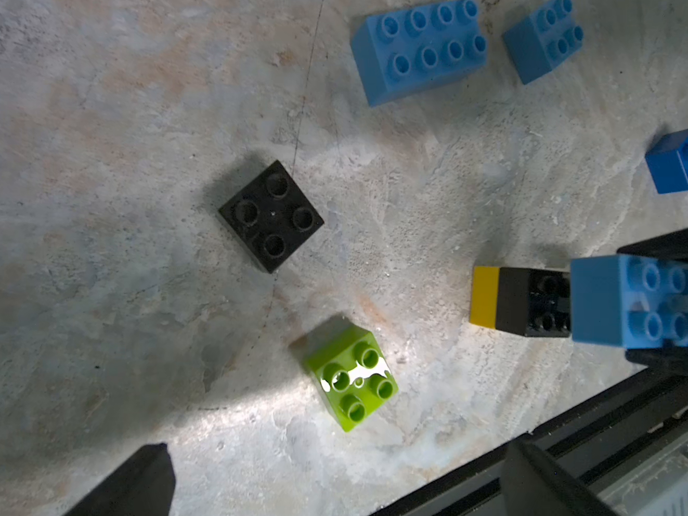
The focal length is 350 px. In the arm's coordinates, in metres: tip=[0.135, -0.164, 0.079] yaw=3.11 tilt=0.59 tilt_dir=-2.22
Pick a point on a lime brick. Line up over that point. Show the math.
Lime brick: pixel (350, 371)
Going straight down, the gripper lands at: (280, 376)
Offset right in the picture ≈ 0.028 m
Offset up in the picture ≈ 0.005 m
Picture right, in the arm's axes = (cos(yaw), sin(yaw)) = (cos(3.11), sin(3.11)) = (-1.000, 0.032)
Picture up, in the arm's axes = (-sin(yaw), cos(yaw)) = (-0.032, -1.000)
Move = offset right · picture right + offset up · picture up = 0.028 · (-1.000, 0.032) + 0.005 · (-0.032, -1.000) = (-0.028, -0.004) m
Target = tip + move = (0.135, -0.164) + (-0.028, -0.004) = (0.107, -0.168) m
Distance to move = √((-0.028)² + (-0.004)²) = 0.028 m
Lined up already (within 0.02 m)? 0.028 ≥ 0.02, so no
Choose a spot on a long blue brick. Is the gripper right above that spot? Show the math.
Long blue brick: pixel (416, 48)
Going straight down, the gripper lands at: (280, 376)
Offset right in the picture ≈ 0.062 m
Offset up in the picture ≈ 0.145 m
Picture right, in the arm's axes = (cos(yaw), sin(yaw)) = (cos(3.11), sin(3.11)) = (-1.000, 0.032)
Picture up, in the arm's axes = (-sin(yaw), cos(yaw)) = (-0.032, -1.000)
Move = offset right · picture right + offset up · picture up = 0.062 · (-1.000, 0.032) + 0.145 · (-0.032, -1.000) = (-0.067, -0.143) m
Target = tip + move = (0.135, -0.164) + (-0.067, -0.143) = (0.068, -0.307) m
Distance to move = √((-0.067)² + (-0.143)²) = 0.158 m
Lined up (within 0.02 m)? 0.158 ≥ 0.02, so no
